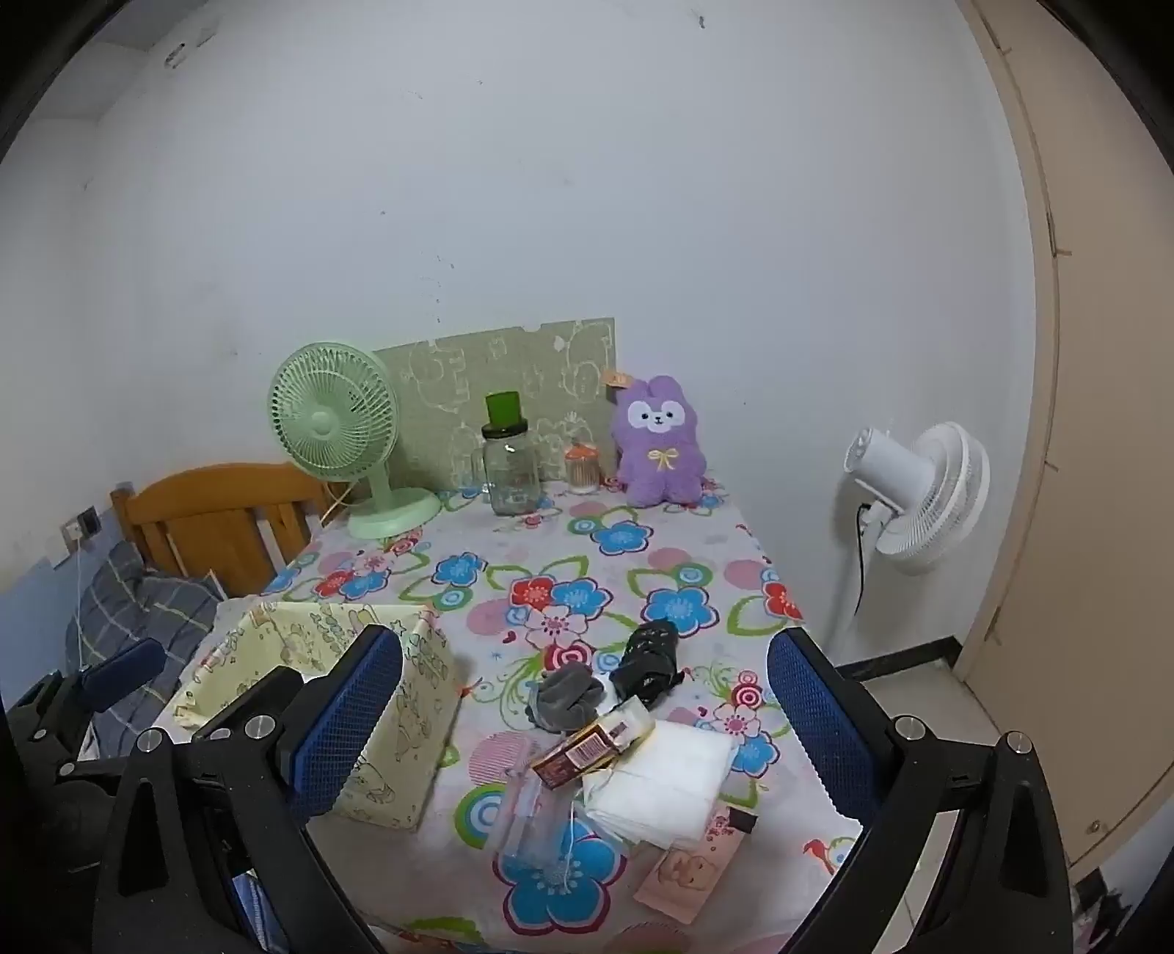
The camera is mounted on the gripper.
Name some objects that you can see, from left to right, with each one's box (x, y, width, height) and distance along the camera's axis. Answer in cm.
1. white cloth: [267, 485, 594, 469]; 50.0 cm
2. green desk fan: [268, 342, 173, 197]; 54.7 cm
3. glass jar: [481, 419, 61, 97]; 67.1 cm
4. clear plastic bag: [485, 735, 94, 141]; 22.7 cm
5. gray sock: [525, 663, 80, 70]; 30.0 cm
6. white cloth: [583, 721, 155, 128]; 22.1 cm
7. purple plush toy: [611, 376, 96, 131]; 68.1 cm
8. white fan: [844, 422, 146, 153]; 58.9 cm

